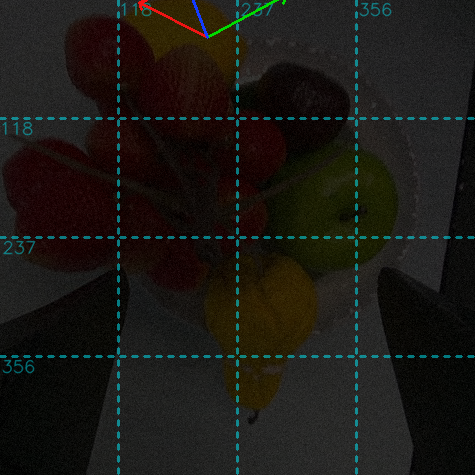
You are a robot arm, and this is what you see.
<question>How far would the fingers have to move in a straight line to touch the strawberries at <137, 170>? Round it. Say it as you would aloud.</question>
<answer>six centimetres</answer>
